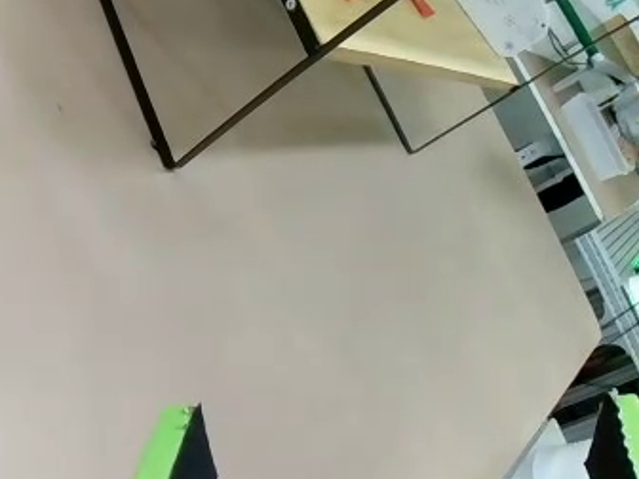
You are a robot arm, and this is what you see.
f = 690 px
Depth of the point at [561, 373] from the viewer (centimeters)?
The camera is 90.0 cm from the point at [561, 373].
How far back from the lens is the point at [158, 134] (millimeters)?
Depth: 505 mm.
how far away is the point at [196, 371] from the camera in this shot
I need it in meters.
Maybe 0.443 m.
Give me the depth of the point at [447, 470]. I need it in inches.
It's roughly 23.7 in from the lens.
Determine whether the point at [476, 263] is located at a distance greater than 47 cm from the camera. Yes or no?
Yes
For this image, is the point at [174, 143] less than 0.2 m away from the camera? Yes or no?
No
